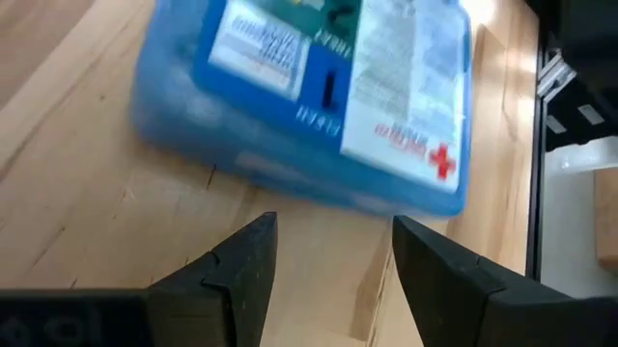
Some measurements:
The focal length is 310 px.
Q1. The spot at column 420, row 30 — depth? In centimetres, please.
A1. 16.0 centimetres.

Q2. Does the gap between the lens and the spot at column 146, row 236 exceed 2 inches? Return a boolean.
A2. True

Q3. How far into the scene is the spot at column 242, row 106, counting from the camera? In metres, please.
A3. 0.104 metres.

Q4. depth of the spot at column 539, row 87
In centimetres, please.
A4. 31.1 centimetres.

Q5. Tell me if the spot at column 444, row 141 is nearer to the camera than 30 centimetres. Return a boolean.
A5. True

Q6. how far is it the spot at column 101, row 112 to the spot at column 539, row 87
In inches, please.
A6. 14.6 inches.

